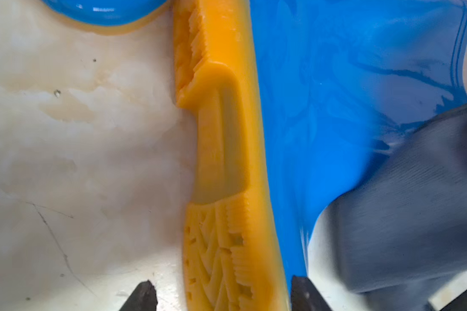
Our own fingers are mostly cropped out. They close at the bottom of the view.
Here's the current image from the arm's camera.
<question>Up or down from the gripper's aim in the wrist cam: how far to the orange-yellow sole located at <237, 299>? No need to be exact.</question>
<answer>2 cm down</answer>
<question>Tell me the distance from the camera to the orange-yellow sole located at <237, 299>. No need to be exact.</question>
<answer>12 cm</answer>
